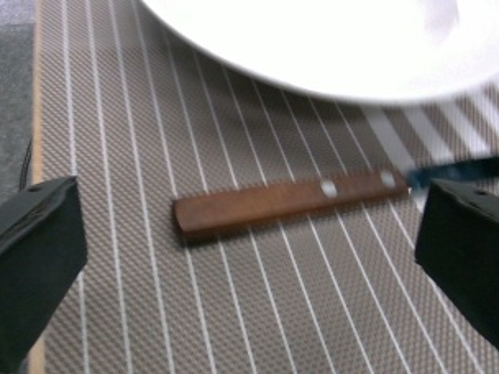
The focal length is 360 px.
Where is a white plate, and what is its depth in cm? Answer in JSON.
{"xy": [361, 51], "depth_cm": 19.3}
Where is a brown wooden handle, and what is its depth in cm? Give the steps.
Pixel: (219, 214)
Edges: (287, 183), (293, 217)
Apparent size = √((293 - 287)² + (217 - 183)²) = 35 px
True size ≈ 1.4 cm
Depth = focal length × true size / apparent size = 360 × 1.4 / 35 = 14.4 cm
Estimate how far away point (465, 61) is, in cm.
15.9
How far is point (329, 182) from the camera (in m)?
0.151
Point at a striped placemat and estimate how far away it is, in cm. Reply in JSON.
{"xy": [296, 307], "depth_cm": 12.6}
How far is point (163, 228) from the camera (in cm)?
13.6
